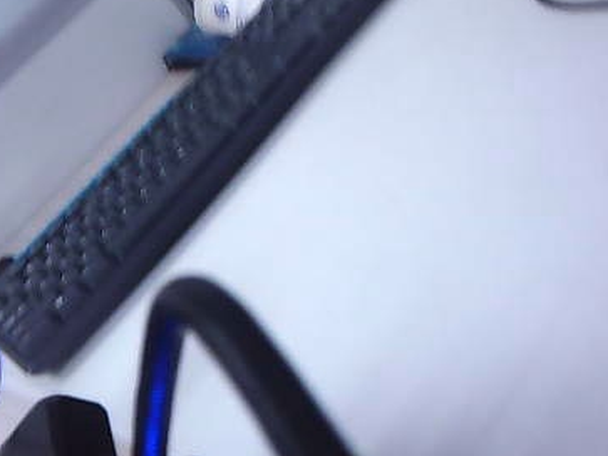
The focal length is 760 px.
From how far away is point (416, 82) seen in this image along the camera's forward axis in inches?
18.53

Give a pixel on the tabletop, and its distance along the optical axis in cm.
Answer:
(488,210), 35.5 cm

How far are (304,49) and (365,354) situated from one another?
11.45 inches

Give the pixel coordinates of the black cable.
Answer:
(270, 393)

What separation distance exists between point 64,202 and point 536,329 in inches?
23.14

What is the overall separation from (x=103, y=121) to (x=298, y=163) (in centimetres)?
45.8

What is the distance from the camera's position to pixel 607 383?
265 mm

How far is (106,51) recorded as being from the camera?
2.815 ft

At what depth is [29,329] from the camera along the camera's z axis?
45.5 centimetres

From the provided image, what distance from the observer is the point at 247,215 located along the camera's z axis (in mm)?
463

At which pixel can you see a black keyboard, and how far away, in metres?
[203, 126], 0.541 metres

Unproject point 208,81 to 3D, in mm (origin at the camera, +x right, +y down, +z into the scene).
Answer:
(-76, -118, 602)

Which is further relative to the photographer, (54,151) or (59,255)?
(54,151)

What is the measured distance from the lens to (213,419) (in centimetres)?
35.3

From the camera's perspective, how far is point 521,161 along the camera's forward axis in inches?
14.46

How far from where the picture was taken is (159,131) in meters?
0.577

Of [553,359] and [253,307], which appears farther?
[253,307]

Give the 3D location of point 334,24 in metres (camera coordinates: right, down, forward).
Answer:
(0.023, -0.152, 0.565)

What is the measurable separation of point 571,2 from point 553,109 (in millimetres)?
93

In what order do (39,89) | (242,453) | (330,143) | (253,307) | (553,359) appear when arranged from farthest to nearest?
(39,89), (330,143), (253,307), (242,453), (553,359)
